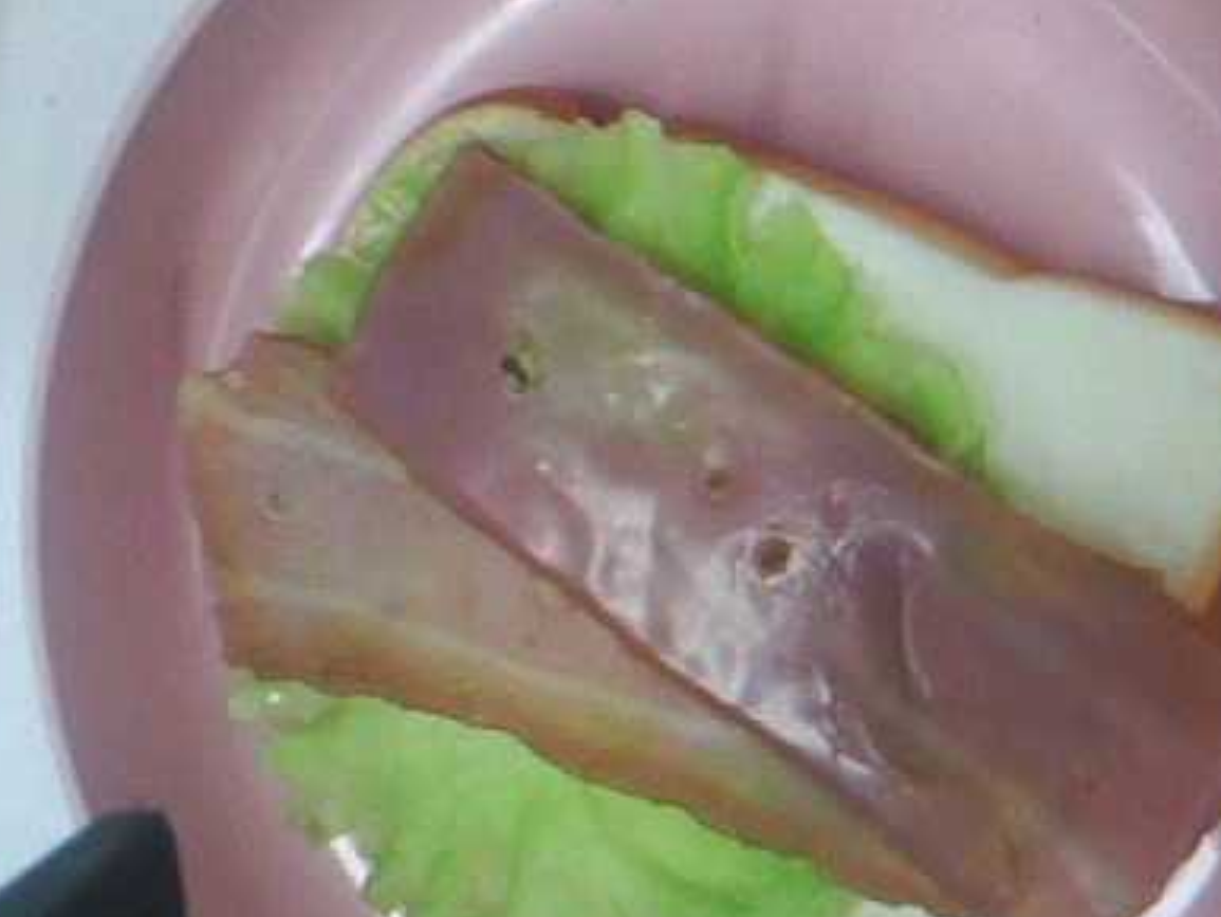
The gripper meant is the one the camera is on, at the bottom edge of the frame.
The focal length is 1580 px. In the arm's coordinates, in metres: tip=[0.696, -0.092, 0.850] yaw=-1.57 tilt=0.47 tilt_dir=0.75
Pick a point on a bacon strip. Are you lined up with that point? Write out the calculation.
Bacon strip: pixel (1022, 718)
Spot straight below the gripper: (897, 738)
Error right in the picture ≈ 0.014 m
Error up in the picture ≈ 0.003 m
Picture right, in the arm's axes = (cos(yaw), sin(yaw)) = (cos(-1.57), sin(-1.57)) = (0.001, -1.000)
Picture up, in the arm's axes = (-sin(yaw), cos(yaw)) = (1.000, 0.001)
Move = error right * picture right + error up * picture up = 0.014 * (0.001, -1.000) + 0.003 * (1.000, 0.001) = (0.003, -0.014) m
Goal = tip + move = (0.696, -0.092) + (0.003, -0.014) = (0.699, -0.106) m
Distance to move = sqrt(0.003^2 + (-0.014)^2) = 0.014 m
Lined up (within 0.02 m)? 0.014 < 0.02, so yes
